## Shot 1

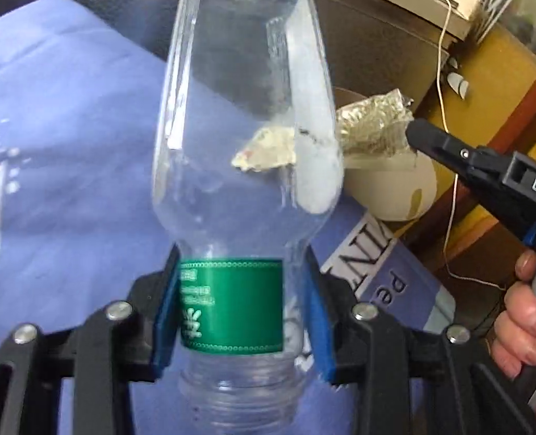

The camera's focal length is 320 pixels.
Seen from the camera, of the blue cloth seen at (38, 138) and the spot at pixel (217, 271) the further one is the blue cloth seen at (38, 138).
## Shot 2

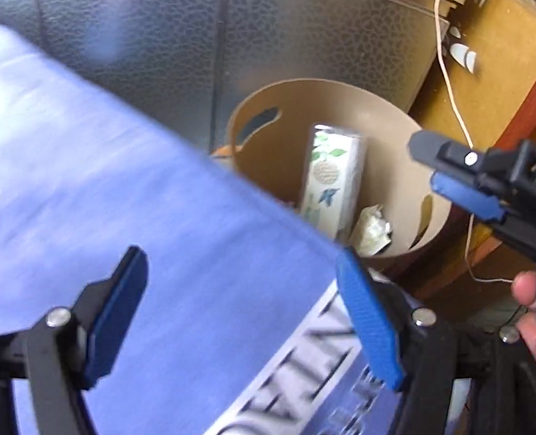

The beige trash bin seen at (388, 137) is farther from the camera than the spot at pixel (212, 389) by 0.193 metres.
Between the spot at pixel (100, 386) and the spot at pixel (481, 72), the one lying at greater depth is the spot at pixel (481, 72).
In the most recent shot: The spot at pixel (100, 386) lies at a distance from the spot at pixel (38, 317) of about 0.048 metres.
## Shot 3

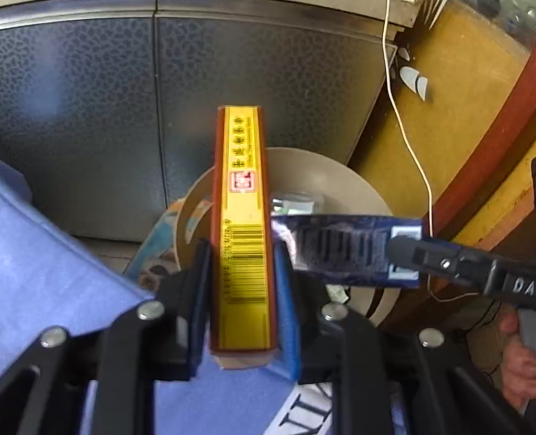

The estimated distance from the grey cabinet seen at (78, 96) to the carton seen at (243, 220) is 0.483 metres.
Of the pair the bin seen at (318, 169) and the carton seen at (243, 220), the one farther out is the bin.
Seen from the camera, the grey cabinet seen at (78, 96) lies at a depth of 0.440 metres.
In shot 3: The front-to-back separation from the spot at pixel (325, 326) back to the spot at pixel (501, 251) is 0.256 metres.
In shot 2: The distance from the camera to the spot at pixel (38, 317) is 0.129 metres.
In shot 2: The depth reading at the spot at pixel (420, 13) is 0.386 metres.
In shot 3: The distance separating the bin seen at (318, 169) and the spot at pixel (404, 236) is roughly 0.175 metres.
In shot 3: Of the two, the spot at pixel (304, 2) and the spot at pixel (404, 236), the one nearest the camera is the spot at pixel (404, 236).
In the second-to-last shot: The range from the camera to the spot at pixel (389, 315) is 0.082 metres.
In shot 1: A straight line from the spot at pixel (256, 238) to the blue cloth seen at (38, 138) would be 0.187 metres long.
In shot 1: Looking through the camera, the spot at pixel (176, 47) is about 0.094 metres away.
